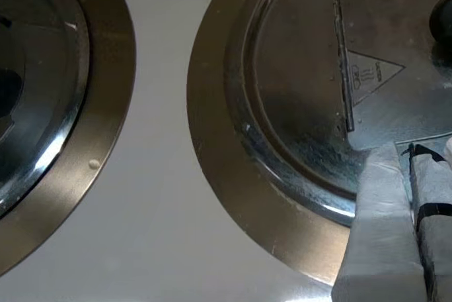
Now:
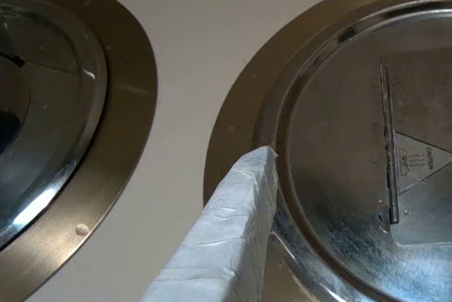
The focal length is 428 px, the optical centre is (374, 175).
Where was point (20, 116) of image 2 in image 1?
[19, 72]
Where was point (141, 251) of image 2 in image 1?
[146, 177]
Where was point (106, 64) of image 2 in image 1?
[83, 15]
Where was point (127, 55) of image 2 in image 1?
[101, 5]
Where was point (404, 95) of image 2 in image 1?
[354, 16]
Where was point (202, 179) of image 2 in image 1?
[186, 111]
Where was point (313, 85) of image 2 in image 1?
[272, 15]
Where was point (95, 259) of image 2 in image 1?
[110, 187]
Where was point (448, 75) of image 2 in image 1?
out of view
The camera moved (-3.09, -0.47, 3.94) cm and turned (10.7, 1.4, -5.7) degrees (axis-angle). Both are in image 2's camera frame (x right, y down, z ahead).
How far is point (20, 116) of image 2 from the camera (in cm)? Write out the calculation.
In image 1: (19, 72)
Lens distortion: too large to triangulate
Estimated depth ≈ 26.2 cm
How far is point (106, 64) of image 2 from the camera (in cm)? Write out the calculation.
In image 1: (83, 15)
Lens distortion: small
Corrected for the turn = (83, 15) rotated by (-10.7, -1.4, 5.7) degrees = (97, 72)
Disparity in x = 97 - 106 = -9 px, too small to triangulate
Estimated depth ≈ 28.6 cm
